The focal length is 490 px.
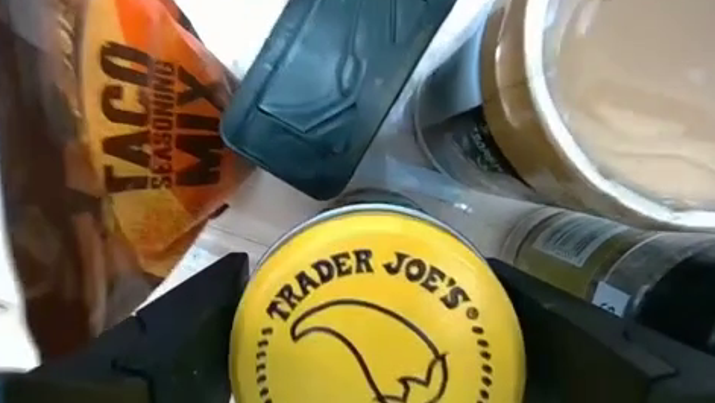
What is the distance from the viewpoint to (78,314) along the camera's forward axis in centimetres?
7.4

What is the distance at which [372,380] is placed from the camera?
0.247 ft

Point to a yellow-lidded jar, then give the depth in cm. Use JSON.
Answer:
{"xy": [380, 347], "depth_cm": 7.5}

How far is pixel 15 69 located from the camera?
0.214ft

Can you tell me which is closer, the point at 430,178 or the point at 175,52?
the point at 175,52

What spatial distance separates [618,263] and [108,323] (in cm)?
11.2

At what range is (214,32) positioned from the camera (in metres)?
0.186

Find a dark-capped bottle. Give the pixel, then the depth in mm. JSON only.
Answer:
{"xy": [705, 285], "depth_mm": 96}

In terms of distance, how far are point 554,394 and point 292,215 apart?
129 millimetres

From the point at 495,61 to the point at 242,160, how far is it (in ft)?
0.334

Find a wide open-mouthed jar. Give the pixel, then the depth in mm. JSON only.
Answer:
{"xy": [667, 69], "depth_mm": 77}

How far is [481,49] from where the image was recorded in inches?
3.76

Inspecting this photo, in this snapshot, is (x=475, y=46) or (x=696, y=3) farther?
(x=475, y=46)

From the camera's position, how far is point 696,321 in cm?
9.3

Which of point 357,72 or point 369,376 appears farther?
point 357,72

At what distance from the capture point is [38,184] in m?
0.068

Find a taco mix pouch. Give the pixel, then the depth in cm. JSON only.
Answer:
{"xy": [120, 145], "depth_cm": 10.4}

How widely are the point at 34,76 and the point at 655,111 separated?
0.306ft

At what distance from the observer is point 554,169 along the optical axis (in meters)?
0.082

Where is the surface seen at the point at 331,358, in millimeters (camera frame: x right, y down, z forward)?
(-4, 24, 75)

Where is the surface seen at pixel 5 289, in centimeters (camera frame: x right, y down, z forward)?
(-14.4, 3.6, 19.0)
